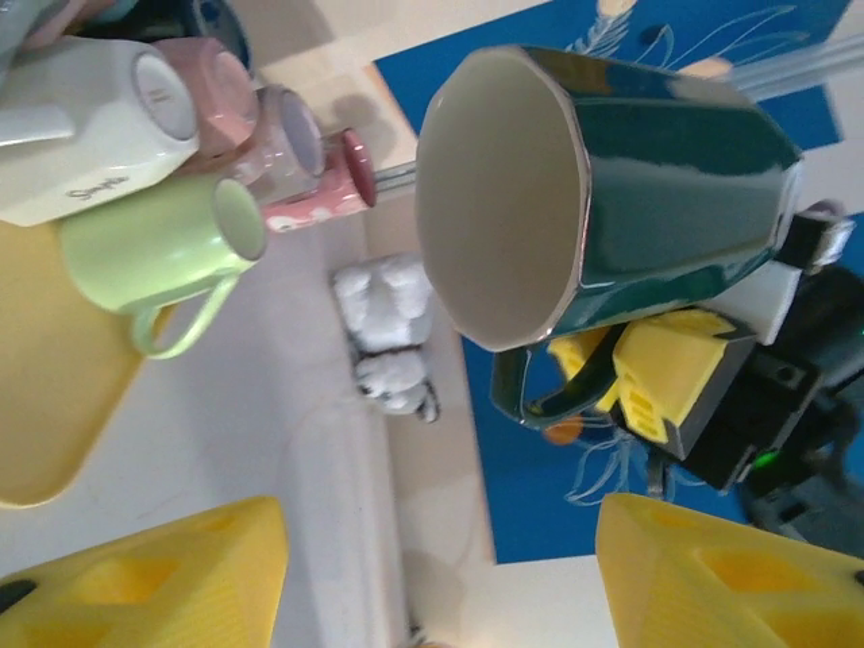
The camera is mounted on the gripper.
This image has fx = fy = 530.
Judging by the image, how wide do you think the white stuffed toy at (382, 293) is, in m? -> 0.108 metres.
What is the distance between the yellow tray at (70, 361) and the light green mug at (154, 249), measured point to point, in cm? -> 8.4 centimetres.
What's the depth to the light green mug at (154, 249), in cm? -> 31.6 centimetres.
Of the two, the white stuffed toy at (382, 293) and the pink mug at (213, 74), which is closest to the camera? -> The pink mug.
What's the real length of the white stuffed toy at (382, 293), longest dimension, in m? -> 0.218 metres.
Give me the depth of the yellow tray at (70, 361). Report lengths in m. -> 0.315 metres.
